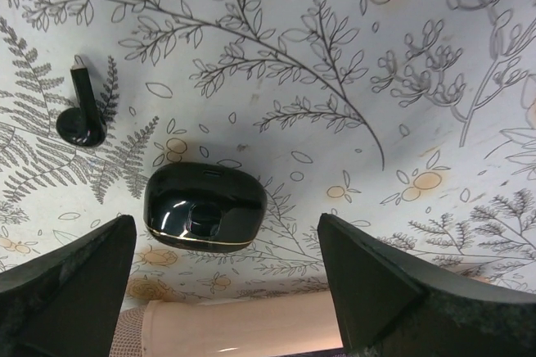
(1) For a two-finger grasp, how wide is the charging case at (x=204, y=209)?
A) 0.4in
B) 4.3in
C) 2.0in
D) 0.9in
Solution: C
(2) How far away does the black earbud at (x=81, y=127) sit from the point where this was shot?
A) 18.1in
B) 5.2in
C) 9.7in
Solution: B
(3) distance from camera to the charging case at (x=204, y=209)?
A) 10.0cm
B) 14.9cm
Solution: B
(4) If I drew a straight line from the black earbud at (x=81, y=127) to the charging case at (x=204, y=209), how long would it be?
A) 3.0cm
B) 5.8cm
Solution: B
